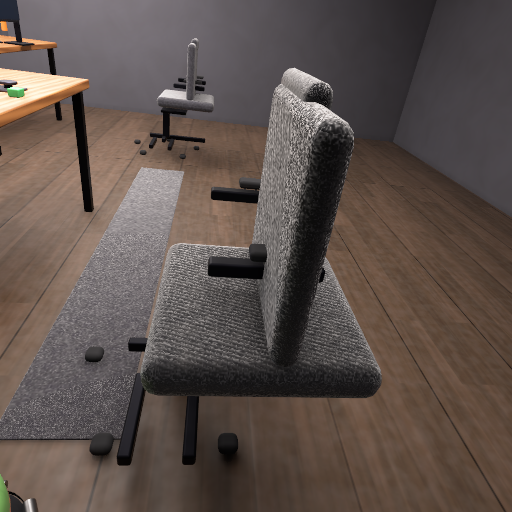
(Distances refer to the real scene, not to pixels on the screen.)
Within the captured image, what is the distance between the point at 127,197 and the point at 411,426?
2116mm

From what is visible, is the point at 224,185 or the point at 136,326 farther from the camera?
the point at 224,185

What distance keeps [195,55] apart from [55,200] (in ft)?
5.054

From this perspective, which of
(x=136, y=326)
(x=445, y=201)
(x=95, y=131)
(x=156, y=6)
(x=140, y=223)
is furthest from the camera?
(x=156, y=6)

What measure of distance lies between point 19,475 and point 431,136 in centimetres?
485.1

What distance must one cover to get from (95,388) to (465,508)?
3.765ft

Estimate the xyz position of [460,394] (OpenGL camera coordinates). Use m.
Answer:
(0.765, -0.518, -1.401)

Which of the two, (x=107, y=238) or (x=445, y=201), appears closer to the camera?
(x=107, y=238)

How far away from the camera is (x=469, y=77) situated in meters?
3.869

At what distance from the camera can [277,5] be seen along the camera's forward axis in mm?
4431

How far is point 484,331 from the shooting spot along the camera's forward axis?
175.9 cm

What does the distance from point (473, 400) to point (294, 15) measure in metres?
4.640

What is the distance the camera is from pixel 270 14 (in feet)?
14.670

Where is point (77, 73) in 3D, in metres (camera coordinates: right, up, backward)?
(-2.199, 2.248, -4.611)

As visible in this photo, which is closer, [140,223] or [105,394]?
[105,394]

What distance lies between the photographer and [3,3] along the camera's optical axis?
2.781 m

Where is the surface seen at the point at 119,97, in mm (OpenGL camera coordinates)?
(-1747, 2028, -4790)

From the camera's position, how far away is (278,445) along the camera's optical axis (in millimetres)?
1131

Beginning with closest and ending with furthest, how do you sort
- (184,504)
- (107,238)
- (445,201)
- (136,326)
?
(184,504)
(136,326)
(107,238)
(445,201)

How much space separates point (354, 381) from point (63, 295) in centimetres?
134.7

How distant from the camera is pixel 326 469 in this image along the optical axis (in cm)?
108.6

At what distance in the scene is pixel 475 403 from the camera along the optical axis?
1373mm

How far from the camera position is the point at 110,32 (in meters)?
4.424
